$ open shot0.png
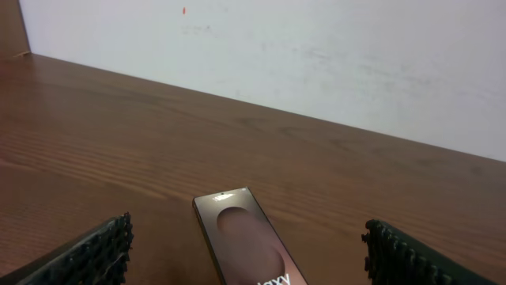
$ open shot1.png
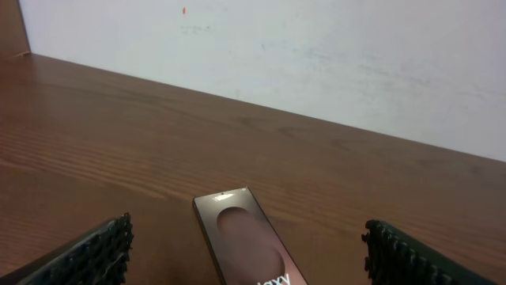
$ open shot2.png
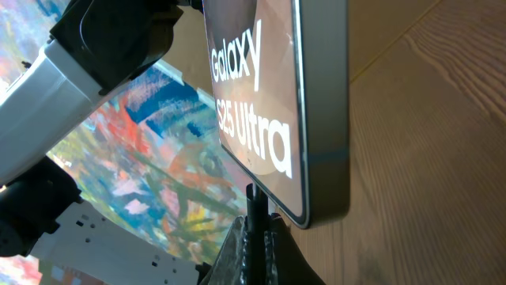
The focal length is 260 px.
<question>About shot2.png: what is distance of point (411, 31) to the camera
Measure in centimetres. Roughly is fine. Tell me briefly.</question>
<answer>It's 59 cm away.</answer>
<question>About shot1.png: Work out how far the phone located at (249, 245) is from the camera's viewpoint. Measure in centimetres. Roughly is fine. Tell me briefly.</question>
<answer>Close to 28 cm.</answer>
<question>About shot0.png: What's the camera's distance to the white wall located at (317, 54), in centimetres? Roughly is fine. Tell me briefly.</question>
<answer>56 cm or so.</answer>
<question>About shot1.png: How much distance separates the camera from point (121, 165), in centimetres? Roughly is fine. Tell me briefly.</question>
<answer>Approximately 34 cm.</answer>
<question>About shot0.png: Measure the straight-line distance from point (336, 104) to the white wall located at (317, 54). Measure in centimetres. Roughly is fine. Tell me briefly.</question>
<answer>About 13 cm.</answer>
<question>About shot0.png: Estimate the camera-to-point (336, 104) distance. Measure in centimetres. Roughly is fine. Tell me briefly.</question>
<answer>61 cm from the camera.</answer>
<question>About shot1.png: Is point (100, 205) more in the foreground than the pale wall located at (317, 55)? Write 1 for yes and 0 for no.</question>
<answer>1</answer>
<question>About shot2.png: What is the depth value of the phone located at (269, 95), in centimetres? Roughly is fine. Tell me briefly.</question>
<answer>Approximately 5 cm.</answer>
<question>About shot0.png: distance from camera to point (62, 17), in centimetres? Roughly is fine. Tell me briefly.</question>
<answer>The depth is 55 cm.</answer>
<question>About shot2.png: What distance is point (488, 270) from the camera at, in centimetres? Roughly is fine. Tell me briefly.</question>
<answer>Point (488, 270) sits about 23 cm away.</answer>
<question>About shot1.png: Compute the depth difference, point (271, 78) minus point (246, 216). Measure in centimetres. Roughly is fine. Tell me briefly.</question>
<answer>About 28 cm.</answer>
